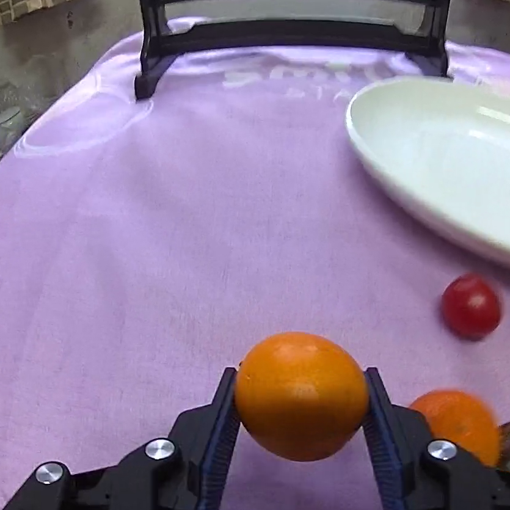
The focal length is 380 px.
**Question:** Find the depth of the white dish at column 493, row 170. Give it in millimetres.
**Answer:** 266

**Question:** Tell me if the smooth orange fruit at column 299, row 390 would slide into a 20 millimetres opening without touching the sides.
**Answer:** No.

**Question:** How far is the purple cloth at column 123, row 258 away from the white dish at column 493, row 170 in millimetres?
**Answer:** 279

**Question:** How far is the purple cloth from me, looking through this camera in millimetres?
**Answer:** 201

